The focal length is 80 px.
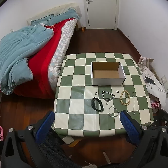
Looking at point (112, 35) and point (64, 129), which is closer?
point (64, 129)

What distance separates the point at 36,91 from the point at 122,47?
163.1 cm

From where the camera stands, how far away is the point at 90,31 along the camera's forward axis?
6.073 feet

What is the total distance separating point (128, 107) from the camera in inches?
13.85

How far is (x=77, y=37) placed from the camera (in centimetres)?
165.0

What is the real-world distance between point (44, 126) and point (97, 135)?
0.316 m

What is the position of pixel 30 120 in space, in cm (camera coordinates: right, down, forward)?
(-67.9, 45.0, 75.7)

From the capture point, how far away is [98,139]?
622 mm

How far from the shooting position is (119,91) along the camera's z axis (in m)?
0.404

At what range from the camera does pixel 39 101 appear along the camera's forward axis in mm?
889

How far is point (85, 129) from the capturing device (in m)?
0.321

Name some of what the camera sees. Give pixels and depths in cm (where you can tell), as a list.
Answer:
- door [102, 13]
- thin sparkly bracelet [114, 112]
- green-and-cream checkered table [73, 93]: 42.7 cm
- thin pendant necklace [133, 103]
- thick silver chain [108, 96]
- wooden bead bracelet [125, 98]

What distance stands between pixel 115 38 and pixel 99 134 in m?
1.924

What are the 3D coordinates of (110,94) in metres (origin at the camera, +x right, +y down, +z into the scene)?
(0.138, 0.057, 0.401)

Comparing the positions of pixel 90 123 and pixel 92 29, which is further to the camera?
pixel 92 29

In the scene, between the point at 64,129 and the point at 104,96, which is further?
the point at 104,96

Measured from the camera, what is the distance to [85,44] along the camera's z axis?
1437 mm

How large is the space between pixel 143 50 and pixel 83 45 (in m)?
1.115
